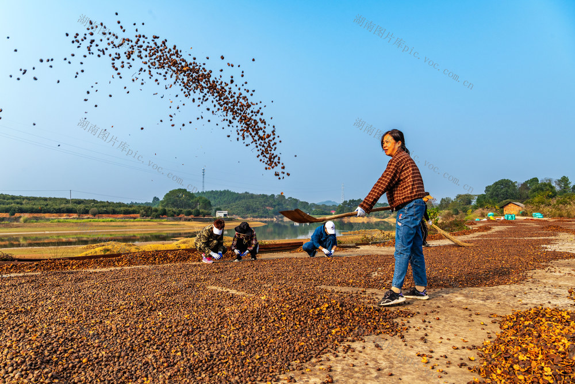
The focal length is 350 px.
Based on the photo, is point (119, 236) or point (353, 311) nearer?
point (353, 311)

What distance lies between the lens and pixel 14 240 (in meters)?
17.9

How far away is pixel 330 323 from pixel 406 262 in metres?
1.15

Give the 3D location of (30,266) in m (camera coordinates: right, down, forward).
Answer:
(-5.20, 1.50, 6.97)

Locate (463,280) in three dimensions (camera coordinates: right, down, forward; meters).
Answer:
(2.59, 1.30, 5.09)

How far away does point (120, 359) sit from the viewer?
8.11ft

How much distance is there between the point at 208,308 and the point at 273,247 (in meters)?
6.11

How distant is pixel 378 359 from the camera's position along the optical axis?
2525mm

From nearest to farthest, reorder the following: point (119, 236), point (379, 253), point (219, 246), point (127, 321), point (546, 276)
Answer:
point (127, 321)
point (546, 276)
point (219, 246)
point (379, 253)
point (119, 236)

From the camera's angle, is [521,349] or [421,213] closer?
[521,349]

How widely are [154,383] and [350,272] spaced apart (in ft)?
12.7

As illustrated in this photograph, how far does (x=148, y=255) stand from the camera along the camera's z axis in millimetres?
8195

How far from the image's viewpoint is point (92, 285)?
479 cm

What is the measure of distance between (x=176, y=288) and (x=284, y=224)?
50.7 meters

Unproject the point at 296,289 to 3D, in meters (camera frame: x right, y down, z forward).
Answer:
(0.10, 1.13, 4.02)

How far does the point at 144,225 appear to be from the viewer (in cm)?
3022

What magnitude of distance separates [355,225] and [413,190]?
3955 cm

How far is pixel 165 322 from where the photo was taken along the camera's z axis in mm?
3084

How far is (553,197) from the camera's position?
37094 millimetres

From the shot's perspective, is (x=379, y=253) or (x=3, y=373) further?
(x=379, y=253)

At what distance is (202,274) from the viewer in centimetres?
556

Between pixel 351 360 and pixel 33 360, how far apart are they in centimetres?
224

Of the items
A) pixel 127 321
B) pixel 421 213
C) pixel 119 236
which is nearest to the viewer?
pixel 127 321
